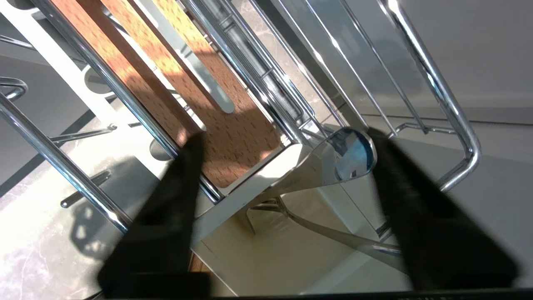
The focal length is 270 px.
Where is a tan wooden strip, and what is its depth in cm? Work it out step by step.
Position in the image: (121, 57)
Edges: (115, 73), (137, 54)
Apparent span = √((137 - 115)² + (73 - 54)²) = 29 px
True span ≈ 1.4 cm
Distance from the camera = focal length · true span / apparent span = 270 · 1.4 / 29 = 13.0 cm
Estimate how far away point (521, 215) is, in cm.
16.9
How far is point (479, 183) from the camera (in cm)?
20.6
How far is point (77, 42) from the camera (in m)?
0.129
